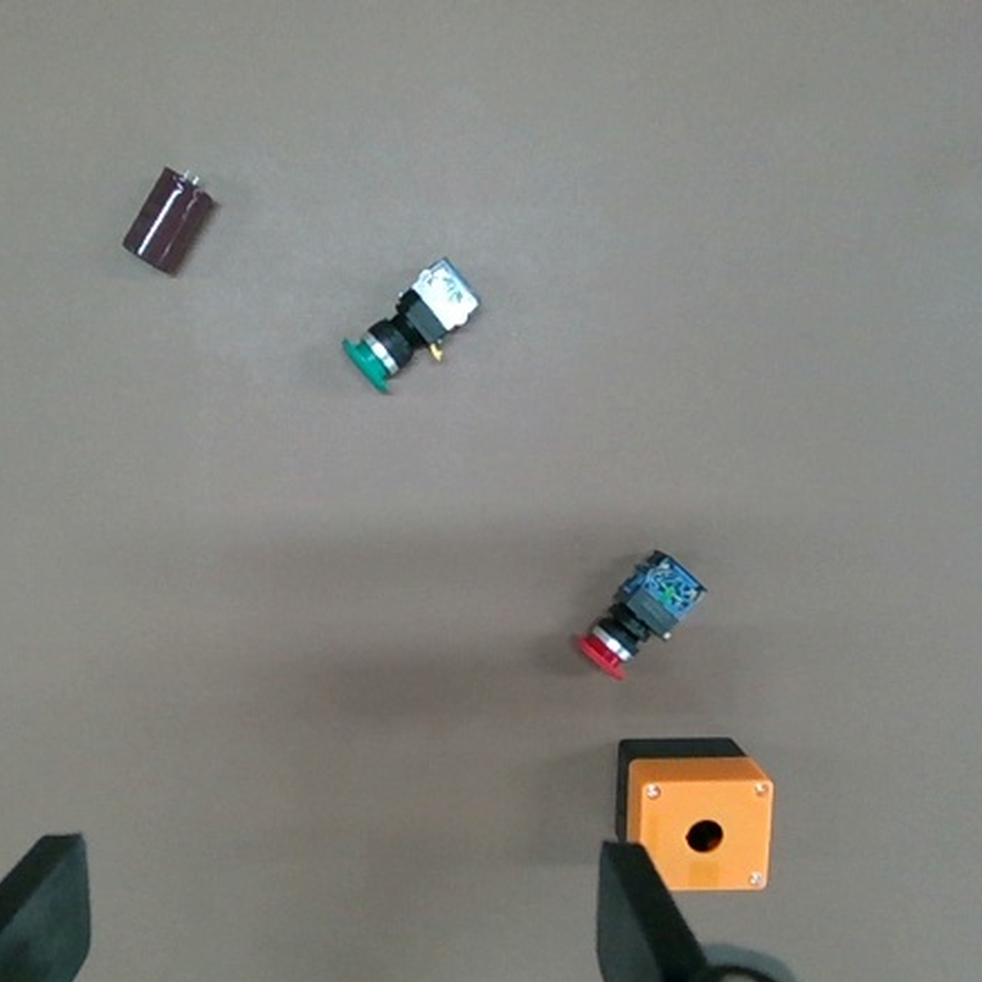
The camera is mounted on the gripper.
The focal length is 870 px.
- In its own camera frame, must the tool tip rise or drop to point straight at the glossy maroon capacitor at (174, 212)?
a. up
b. down
- a.
- What is the forward (approach-axis) distance from the jaw tips to the glossy maroon capacitor at (174, 212)?
a. 86 millimetres
b. 219 millimetres
c. 138 millimetres
d. 350 millimetres
- d.
- From the wrist camera, does the glossy maroon capacitor at (174, 212) show up left or right of the gripper?
a. left
b. right
- a.
